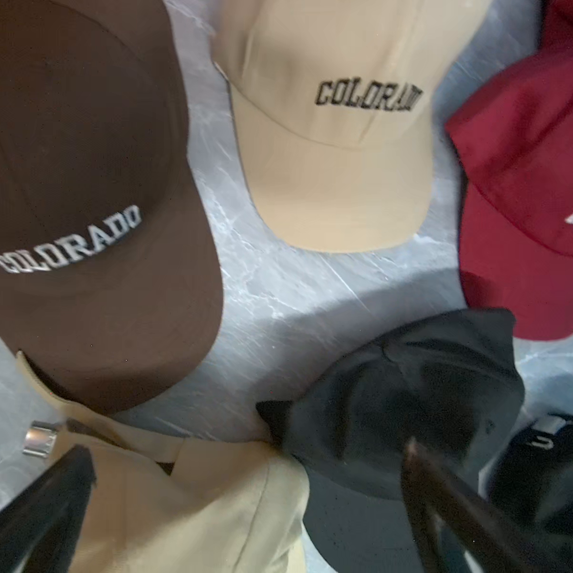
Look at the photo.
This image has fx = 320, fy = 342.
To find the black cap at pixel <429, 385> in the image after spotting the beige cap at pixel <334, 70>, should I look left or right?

Right.

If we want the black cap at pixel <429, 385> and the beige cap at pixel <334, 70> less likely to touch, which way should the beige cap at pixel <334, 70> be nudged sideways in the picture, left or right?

Left.

